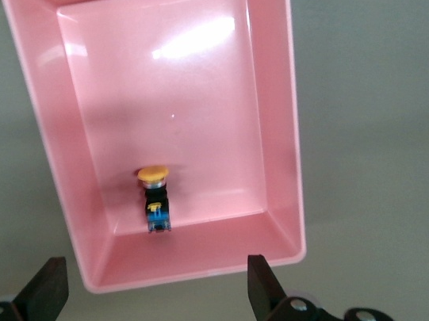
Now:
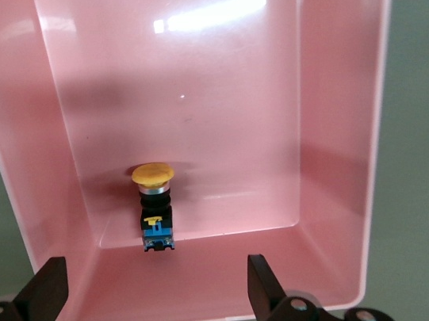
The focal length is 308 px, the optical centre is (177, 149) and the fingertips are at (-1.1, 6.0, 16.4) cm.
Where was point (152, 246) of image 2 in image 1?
[154, 229]
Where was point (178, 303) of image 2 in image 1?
[174, 265]
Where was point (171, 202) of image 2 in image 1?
[167, 195]
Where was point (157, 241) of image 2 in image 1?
[158, 224]
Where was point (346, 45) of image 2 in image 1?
[277, 74]
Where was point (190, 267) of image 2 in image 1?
[184, 243]
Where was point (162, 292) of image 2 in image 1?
[162, 259]
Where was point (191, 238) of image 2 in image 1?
[184, 223]
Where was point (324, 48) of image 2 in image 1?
[267, 76]
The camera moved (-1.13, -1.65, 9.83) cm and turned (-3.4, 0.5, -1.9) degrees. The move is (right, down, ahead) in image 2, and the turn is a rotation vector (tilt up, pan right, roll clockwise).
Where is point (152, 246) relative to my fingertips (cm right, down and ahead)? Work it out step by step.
In image 1: (154, 229)
Lens distortion: small
With the camera's turn undone = (154, 229) rotated by (3.4, -0.5, 1.9) degrees = (149, 209)
Disparity in y = 209 - 246 = -37 px
Pixels from centre = 209 - 149 = 60 px
Depth = (focal length * move down - pixels from centre * move ahead) / disparity = (308 * (-1.65) - 60 * 9.83) / (-37) = (-508.2 - 589.8) / (-37) = -1098 / (-37) = 29.7 cm
Right of the camera = (x - centre x) * depth / focal length = (152 - 177) * 29.7 / 308 = -2.4 cm
Down from the camera = (y - centre y) * depth / focal length = (246 - 149) * 29.7 / 308 = 9.4 cm
From the fingertips = (right, down, depth) - fingertips = (-2.4, 9.4, 29.7) - (-1.1, 6.0, 16.4) = (-1.3, 3.4, 13.3) cm
Between the fingers? no
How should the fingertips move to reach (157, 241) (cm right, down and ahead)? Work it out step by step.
In image 1: (158, 224)
Lens distortion: small
With the camera's turn undone = (158, 224) rotated by (3.4, -0.5, 1.9) degrees = (153, 204)
Disparity in y = 204 - 241 = -37 px
Pixels from centre = 204 - 149 = 55 px
Depth = (focal length * move down - pixels from centre * move ahead) / disparity = (308 * (-1.65) - 55 * 9.83) / (-37) = (-508.2 - 540.65) / (-37) = -1048.85 / (-37) = 28.3 cm
Right of the camera = (x - centre x) * depth / focal length = (157 - 177) * 28.3 / 308 = -1.8 cm
Down from the camera = (y - centre y) * depth / focal length = (241 - 149) * 28.3 / 308 = 8.5 cm
From the fingertips = (right, down, depth) - fingertips = (-1.8, 8.5, 28.3) - (-1.1, 6.0, 16.4) = (-0.7, 2.5, 11.9) cm
Between the fingers? no
